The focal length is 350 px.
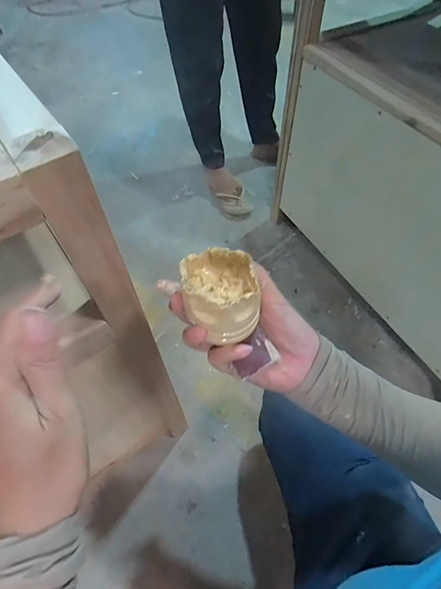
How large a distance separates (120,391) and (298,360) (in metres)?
0.311

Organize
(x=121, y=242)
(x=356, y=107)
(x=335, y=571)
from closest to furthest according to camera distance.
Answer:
1. (x=335, y=571)
2. (x=356, y=107)
3. (x=121, y=242)

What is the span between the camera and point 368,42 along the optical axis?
762mm

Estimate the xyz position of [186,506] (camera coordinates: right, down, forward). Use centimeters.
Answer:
(-7.3, 45.5, 75.1)

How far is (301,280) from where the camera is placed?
1.056 m

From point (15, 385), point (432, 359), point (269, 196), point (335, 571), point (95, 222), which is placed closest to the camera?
point (15, 385)

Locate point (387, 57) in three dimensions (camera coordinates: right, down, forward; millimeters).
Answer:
(352, -500, 737)

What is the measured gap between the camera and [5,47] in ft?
6.630

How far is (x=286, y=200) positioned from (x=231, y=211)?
0.224 meters

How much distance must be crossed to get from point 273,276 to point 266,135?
0.610 m

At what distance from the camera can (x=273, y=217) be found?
1.202m

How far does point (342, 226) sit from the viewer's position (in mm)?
935

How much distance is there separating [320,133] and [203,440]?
782mm

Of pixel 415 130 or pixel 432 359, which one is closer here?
pixel 415 130

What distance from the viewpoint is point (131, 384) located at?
1.645 feet

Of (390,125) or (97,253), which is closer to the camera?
(97,253)

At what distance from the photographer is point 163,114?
1.564 meters

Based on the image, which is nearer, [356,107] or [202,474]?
[356,107]

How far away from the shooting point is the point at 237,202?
4.075ft

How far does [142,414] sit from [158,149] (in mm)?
1129

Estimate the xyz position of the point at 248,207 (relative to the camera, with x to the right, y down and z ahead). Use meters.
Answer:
(0.098, -0.308, 1.230)

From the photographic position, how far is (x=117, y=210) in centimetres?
121.8

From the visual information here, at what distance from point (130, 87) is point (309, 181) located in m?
1.137
